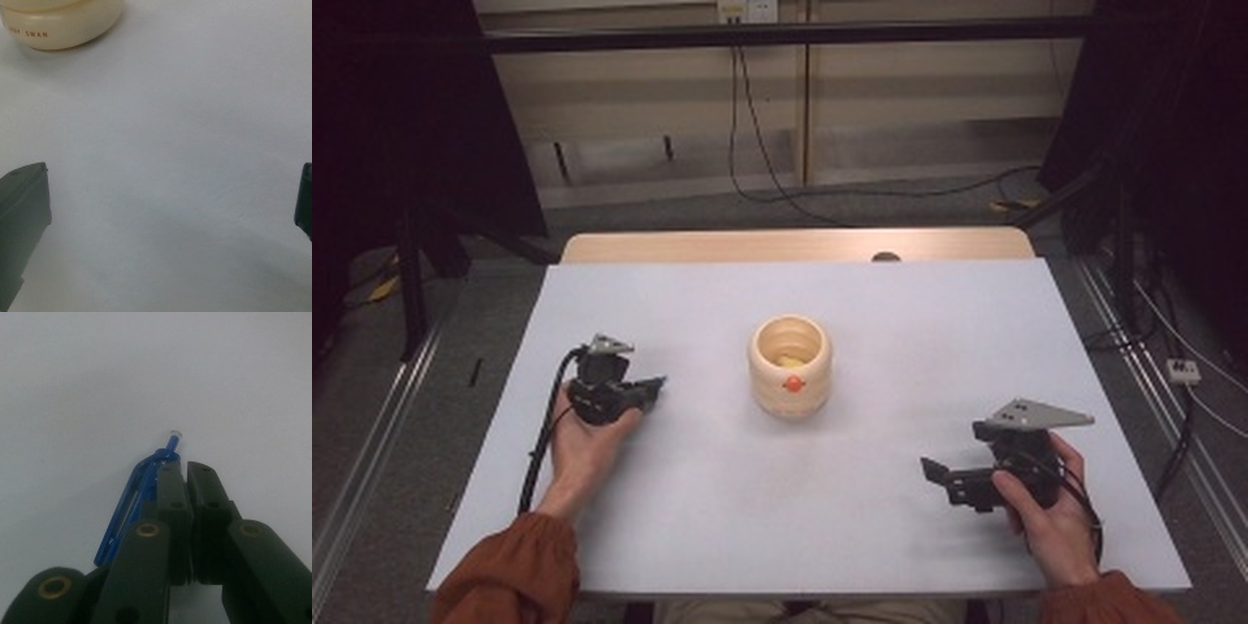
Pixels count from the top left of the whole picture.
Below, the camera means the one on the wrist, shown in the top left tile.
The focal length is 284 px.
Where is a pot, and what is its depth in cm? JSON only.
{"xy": [60, 25], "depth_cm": 20.1}
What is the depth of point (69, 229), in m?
0.14
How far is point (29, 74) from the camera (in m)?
0.21
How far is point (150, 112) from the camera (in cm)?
17.5
